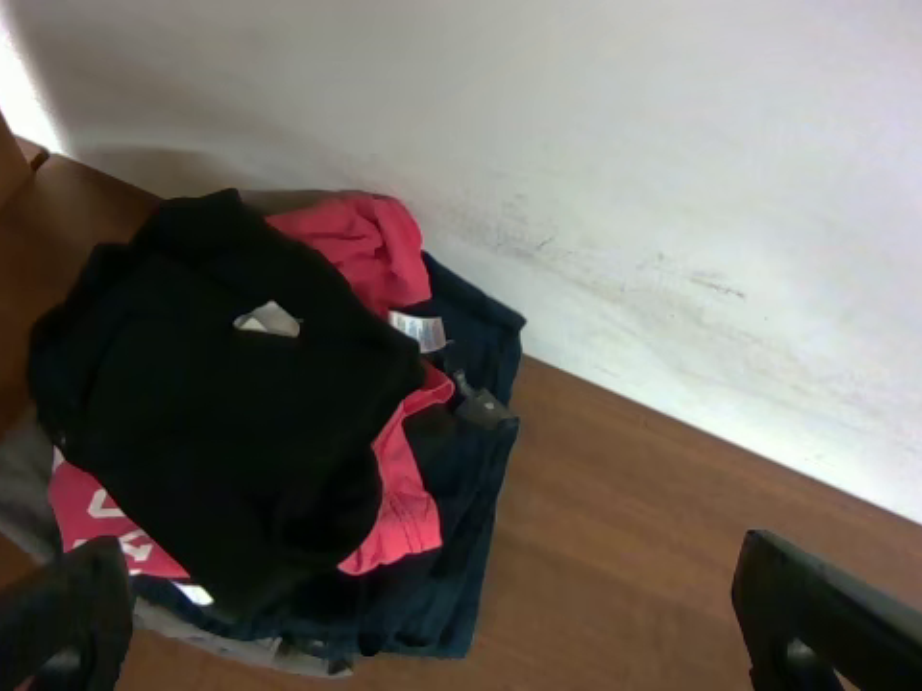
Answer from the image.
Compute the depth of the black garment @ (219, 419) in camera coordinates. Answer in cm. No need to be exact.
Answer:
31 centimeters.
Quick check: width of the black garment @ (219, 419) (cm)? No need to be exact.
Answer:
21 centimeters.
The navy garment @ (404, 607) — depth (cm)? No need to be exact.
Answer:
37 centimeters.
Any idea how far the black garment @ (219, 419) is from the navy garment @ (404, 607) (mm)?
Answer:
163 millimeters.
